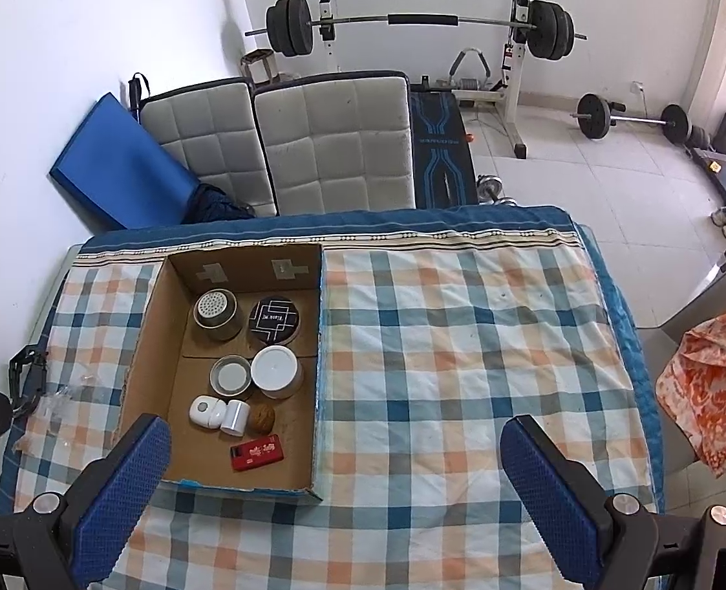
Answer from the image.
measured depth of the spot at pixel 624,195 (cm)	183
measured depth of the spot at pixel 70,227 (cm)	81
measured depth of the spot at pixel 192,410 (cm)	52
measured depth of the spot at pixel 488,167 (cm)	195
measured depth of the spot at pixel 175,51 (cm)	120
